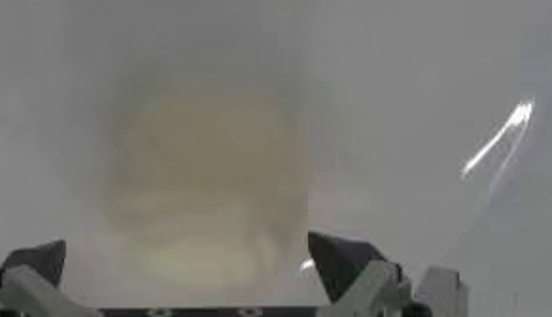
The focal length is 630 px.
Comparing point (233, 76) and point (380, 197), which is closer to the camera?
point (233, 76)

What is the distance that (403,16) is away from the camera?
0.279m

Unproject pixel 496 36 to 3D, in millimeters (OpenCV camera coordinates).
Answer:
(97, -55, 296)

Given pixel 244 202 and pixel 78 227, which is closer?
pixel 78 227

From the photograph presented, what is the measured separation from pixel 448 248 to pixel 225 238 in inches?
4.31

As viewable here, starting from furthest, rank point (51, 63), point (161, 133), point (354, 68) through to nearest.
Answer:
point (354, 68)
point (161, 133)
point (51, 63)

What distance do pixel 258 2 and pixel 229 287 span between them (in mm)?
120

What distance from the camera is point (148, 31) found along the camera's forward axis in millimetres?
238

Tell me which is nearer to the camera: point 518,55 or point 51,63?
point 51,63

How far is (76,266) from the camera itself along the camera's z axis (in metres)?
0.239

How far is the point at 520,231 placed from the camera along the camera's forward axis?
331mm

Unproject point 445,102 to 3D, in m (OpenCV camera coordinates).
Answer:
(0.074, -0.026, 0.295)

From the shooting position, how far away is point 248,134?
0.263 m

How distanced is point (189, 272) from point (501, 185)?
0.509ft

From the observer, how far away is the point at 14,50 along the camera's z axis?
8.57 inches

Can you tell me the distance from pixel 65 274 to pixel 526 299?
0.759 feet

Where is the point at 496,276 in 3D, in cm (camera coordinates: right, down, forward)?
(10.4, 5.6, 33.1)

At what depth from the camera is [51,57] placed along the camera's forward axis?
0.737 ft

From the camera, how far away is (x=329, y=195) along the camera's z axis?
0.282m

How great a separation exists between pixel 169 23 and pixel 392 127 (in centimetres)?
11.0

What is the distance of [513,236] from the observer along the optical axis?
0.330 meters

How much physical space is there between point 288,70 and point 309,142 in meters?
0.032

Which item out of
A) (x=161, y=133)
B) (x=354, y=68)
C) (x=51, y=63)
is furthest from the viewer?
(x=354, y=68)
